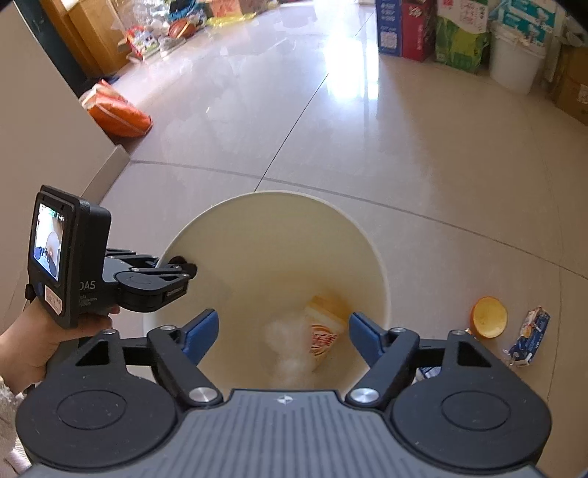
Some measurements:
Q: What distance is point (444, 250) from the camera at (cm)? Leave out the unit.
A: 51
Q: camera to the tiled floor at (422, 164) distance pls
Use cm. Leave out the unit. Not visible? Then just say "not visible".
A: 60
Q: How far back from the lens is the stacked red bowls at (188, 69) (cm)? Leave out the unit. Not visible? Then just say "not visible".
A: not visible
